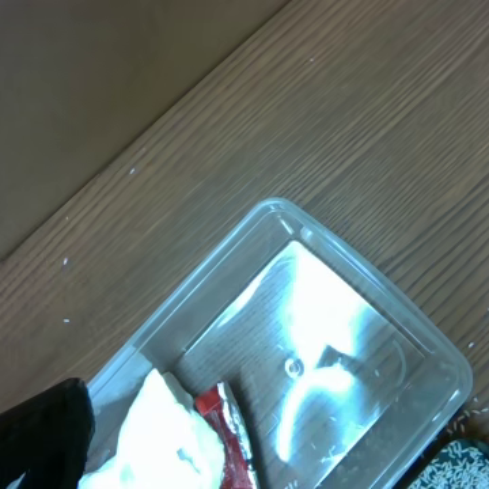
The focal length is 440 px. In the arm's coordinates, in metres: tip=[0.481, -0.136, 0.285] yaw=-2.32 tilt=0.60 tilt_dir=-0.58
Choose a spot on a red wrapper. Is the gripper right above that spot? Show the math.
Red wrapper: at (215, 402)
Where the gripper would land: (339, 339)
Error right in the picture ≈ -0.100 m
Error up in the picture ≈ -0.051 m
Picture right, in the arm's axes = (cos(yaw), sin(yaw)) = (cos(-2.32), sin(-2.32)) = (-0.681, -0.732)
Picture up, in the arm's axes = (-sin(yaw), cos(yaw)) = (0.732, -0.681)
Move = error right × picture right + error up × picture up = -0.100 × (-0.681, -0.732) + (-0.051) × (0.732, -0.681) = (0.031, 0.108) m
Target = tip + move = (0.481, -0.136) + (0.031, 0.108) = (0.512, -0.028) m
Length of the move = √(0.031² + 0.108²) = 0.112 m
Lined up (within 0.02 m)? 0.112 ≥ 0.02, so no
